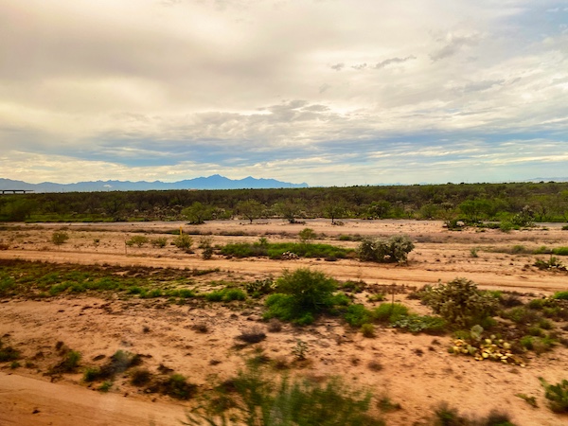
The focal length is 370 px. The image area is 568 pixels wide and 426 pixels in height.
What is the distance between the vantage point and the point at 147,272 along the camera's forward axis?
66.9 feet

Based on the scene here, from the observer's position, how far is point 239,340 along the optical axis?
34.6 feet

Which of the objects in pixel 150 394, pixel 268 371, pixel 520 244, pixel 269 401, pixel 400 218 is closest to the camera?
pixel 269 401

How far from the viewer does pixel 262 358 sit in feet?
30.2

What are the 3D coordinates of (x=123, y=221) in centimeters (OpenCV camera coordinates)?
(-2425, 122, 5550)

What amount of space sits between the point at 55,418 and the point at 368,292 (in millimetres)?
11067

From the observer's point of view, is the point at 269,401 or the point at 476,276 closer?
the point at 269,401

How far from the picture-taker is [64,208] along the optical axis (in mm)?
73312

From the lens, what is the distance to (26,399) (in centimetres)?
794

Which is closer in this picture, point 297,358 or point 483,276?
point 297,358

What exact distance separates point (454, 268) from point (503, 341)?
1016 centimetres

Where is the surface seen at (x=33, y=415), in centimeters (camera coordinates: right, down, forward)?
(-504, 406, 739)

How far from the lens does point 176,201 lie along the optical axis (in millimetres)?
78750

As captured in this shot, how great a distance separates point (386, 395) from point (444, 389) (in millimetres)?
1300

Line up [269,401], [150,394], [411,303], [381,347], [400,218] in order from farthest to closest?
1. [400,218]
2. [411,303]
3. [381,347]
4. [150,394]
5. [269,401]

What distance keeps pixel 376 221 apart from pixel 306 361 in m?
39.2

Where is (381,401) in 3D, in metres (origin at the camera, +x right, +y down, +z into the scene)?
(1.90, 3.65, 7.11)

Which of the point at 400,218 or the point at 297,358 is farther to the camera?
the point at 400,218

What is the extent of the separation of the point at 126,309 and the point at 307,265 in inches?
405

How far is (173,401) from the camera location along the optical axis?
7676 millimetres

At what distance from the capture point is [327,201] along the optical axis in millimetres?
68750

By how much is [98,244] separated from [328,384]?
31.4 metres

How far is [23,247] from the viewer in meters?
30.4
